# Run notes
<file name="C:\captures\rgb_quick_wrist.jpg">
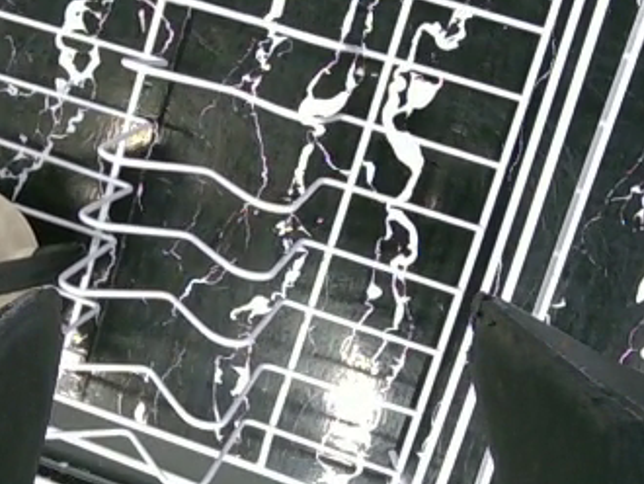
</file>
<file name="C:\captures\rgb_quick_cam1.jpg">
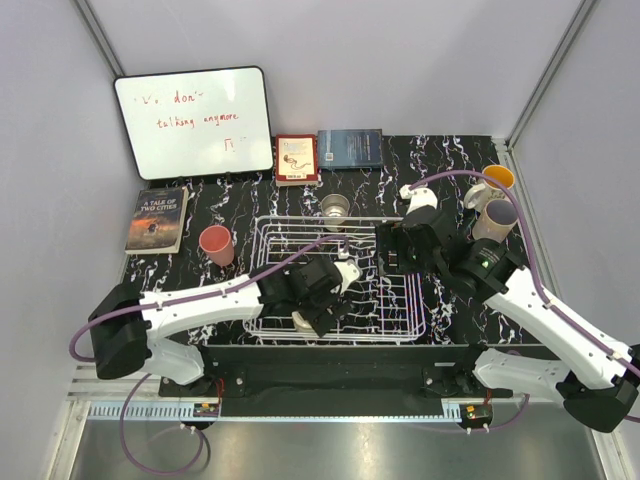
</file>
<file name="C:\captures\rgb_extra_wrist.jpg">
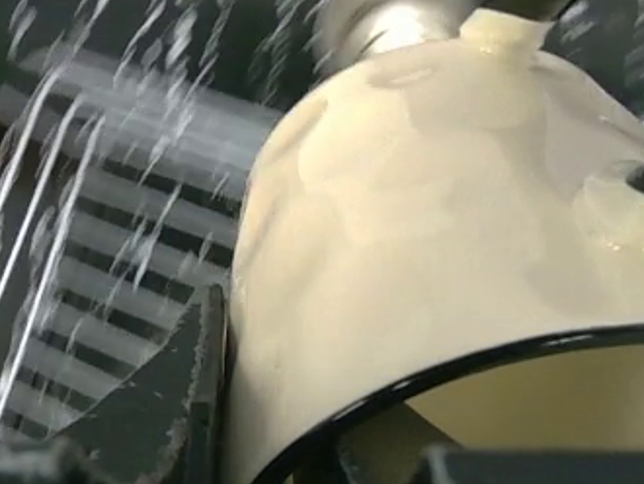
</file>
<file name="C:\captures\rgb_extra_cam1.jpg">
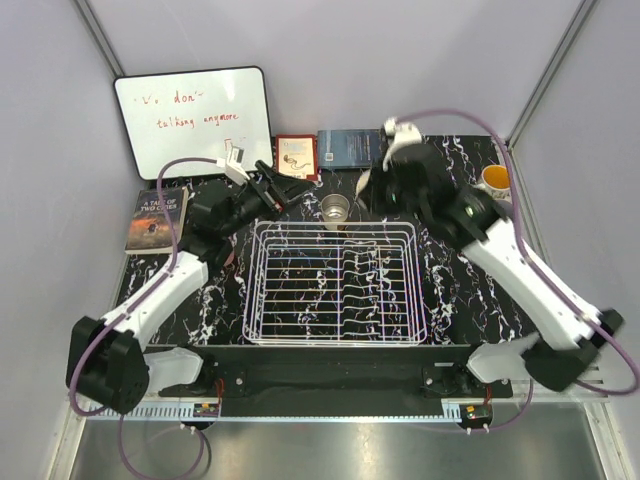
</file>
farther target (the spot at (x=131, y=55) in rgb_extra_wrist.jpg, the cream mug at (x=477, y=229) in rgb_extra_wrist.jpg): spot at (x=131, y=55) in rgb_extra_wrist.jpg
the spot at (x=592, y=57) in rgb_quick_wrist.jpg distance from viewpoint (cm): 35.9
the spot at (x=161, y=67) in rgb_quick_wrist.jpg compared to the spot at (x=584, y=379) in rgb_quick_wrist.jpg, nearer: spot at (x=584, y=379) in rgb_quick_wrist.jpg
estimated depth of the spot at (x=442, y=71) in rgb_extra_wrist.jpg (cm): 13.0
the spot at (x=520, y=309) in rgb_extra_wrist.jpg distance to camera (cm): 8.2
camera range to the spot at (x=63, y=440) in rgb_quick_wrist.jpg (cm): 39.2
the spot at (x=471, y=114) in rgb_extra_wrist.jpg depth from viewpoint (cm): 11.8
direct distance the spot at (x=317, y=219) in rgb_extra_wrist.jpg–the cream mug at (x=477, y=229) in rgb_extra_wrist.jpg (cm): 2.6
